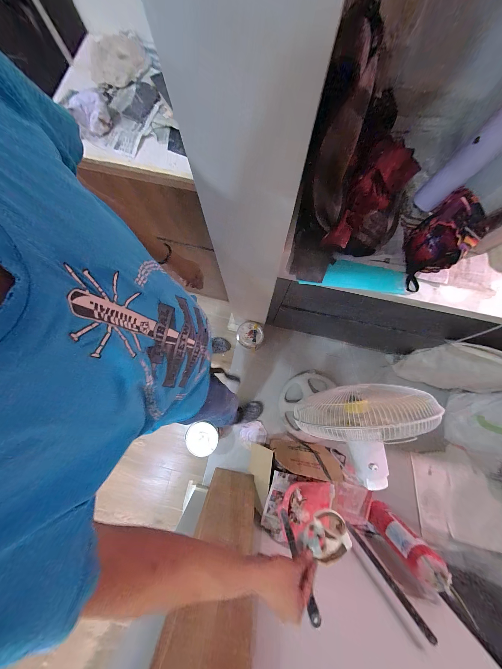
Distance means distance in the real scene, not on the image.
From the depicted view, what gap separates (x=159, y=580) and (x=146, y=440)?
127.6cm

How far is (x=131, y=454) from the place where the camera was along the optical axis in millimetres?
1348

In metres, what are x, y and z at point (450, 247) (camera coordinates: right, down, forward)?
(0.489, -0.213, 0.523)

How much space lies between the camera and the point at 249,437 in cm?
132.5

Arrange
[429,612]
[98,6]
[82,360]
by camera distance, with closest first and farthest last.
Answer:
[82,360] < [98,6] < [429,612]

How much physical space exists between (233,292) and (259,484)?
1.07 metres

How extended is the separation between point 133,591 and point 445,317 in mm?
1037

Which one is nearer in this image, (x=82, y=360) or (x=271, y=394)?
(x=82, y=360)

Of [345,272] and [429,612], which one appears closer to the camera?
[345,272]

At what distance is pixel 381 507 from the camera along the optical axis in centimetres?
123.7

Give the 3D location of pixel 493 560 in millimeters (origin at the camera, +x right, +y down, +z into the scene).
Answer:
(1350, 1258, 1191)

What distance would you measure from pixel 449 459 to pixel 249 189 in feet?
6.13

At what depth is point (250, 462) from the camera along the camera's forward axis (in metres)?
1.31

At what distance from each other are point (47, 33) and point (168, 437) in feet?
5.83

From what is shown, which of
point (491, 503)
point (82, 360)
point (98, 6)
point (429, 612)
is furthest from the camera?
point (491, 503)

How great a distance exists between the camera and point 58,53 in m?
0.71

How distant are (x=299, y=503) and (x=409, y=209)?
1.29m

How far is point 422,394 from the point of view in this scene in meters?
0.62

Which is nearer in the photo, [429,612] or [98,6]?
[98,6]

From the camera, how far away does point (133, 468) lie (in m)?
1.29

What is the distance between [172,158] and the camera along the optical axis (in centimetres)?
59.9

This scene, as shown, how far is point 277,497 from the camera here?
1089mm

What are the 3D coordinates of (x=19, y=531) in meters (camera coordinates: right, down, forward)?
(-0.176, 0.150, 0.163)
